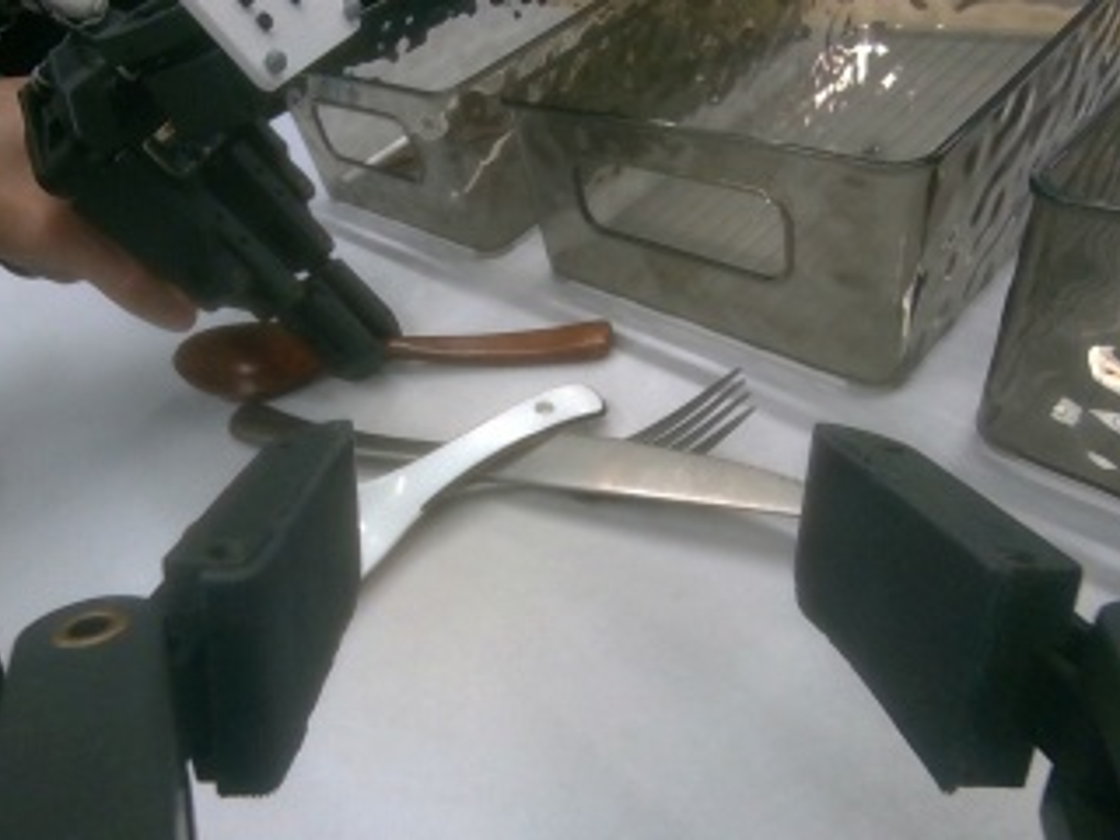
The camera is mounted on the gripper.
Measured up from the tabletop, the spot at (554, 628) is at 0.0 cm.
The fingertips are 9.7 cm off the tabletop.
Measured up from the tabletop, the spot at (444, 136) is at 5.8 cm.
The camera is 18.0 cm above the tabletop.
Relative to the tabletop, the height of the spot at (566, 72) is 6.2 cm.
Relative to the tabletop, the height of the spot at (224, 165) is 8.7 cm.
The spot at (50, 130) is 12.2 cm above the tabletop.
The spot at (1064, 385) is 3.3 cm above the tabletop.
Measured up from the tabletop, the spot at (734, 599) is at 0.0 cm.
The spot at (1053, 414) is 2.3 cm above the tabletop.
